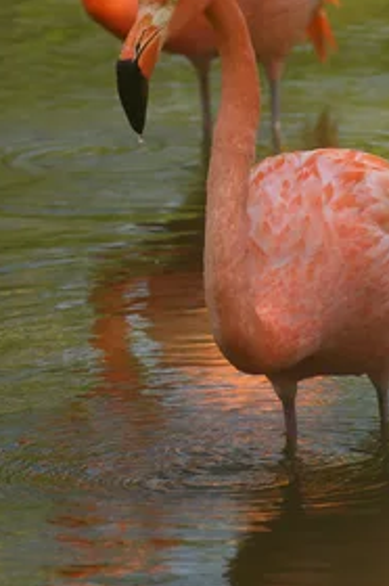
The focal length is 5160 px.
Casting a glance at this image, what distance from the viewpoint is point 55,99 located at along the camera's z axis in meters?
20.3

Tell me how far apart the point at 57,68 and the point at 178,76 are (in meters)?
0.51

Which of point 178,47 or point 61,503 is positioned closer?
point 61,503

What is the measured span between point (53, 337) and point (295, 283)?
3.01m

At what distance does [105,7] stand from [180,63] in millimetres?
3510

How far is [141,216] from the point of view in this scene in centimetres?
1737

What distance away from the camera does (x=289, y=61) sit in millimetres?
21657

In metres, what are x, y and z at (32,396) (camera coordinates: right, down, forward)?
(-0.43, 0.28, 13.74)

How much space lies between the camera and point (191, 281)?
16.0m

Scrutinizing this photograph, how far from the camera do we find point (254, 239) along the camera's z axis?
11999 millimetres

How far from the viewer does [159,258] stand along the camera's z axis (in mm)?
16439

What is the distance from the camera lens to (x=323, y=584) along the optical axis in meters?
11.3

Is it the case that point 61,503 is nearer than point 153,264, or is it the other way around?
point 61,503

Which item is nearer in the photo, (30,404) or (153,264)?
(30,404)

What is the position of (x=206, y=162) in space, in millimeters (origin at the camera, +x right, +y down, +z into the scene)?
(42, -473, 18698)

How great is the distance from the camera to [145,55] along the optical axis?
11.5 metres

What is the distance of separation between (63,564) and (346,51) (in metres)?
9.99

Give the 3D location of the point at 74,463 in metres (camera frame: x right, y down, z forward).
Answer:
(-0.30, 0.42, 12.68)

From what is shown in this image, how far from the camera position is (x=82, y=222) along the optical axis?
17235 mm

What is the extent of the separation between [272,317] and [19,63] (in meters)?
9.65

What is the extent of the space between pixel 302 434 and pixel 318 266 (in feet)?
3.50
